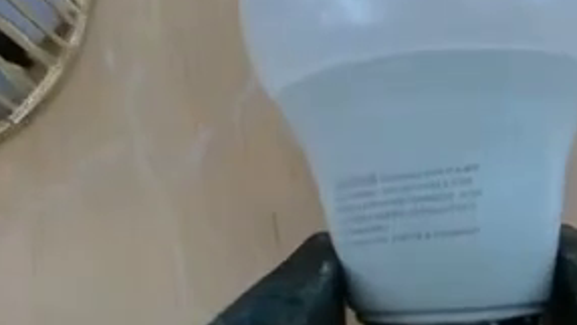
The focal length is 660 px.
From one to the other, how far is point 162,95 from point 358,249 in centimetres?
7.1

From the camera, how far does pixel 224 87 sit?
145 millimetres

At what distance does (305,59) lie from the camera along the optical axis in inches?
3.52

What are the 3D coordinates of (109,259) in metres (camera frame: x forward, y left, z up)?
(0.137, 0.034, -0.019)

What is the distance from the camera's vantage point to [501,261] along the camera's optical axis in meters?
0.09

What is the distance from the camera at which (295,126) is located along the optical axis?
0.10 m

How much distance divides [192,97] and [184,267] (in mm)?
37

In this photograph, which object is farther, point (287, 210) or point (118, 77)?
point (118, 77)

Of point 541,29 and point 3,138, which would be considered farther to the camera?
point 3,138

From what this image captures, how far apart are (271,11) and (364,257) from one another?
36mm

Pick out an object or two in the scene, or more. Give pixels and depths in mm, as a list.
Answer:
- lightbulb [430,75]: 84 mm

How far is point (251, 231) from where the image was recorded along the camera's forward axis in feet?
0.43

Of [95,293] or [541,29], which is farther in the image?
[95,293]

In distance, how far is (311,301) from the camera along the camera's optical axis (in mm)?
79

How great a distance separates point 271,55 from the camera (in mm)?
94

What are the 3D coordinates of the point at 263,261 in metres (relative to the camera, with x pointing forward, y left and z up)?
(0.129, 0.004, -0.019)

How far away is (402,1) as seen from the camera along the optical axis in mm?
82

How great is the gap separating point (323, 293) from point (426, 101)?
0.03 meters
